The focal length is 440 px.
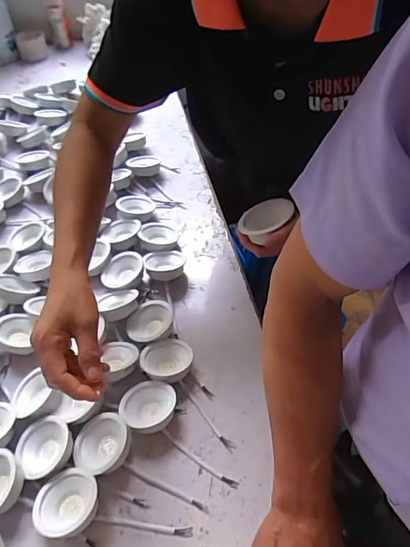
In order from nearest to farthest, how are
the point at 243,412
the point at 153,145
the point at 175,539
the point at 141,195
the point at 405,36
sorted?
the point at 405,36, the point at 175,539, the point at 243,412, the point at 141,195, the point at 153,145

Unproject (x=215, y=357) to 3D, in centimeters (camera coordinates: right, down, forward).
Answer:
(1.5, 12.1, 63.1)

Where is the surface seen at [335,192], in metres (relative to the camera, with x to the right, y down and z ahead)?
(0.091, -0.056, 0.304)

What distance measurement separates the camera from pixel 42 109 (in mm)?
1073

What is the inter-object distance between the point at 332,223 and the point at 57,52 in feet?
4.436

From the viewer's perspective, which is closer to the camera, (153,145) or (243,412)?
(243,412)

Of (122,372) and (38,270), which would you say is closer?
(122,372)

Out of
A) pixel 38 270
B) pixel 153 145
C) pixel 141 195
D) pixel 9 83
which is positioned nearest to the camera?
pixel 38 270

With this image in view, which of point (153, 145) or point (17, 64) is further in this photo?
point (17, 64)

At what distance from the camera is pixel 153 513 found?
505mm

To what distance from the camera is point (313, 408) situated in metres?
0.411

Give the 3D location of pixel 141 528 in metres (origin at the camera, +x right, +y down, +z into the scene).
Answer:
(-0.071, 0.287, 0.494)

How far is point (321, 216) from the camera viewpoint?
32.0cm

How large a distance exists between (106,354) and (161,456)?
0.534 feet

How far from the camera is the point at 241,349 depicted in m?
0.641

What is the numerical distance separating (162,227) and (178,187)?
149 millimetres

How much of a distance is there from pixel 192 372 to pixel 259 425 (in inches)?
4.57

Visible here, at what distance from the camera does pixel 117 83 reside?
0.595 m

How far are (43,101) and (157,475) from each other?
37.49 inches

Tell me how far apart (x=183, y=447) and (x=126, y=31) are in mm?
509

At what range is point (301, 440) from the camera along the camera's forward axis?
0.408 m

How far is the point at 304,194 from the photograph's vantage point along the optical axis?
34.6 centimetres

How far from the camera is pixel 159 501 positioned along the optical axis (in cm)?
51.3
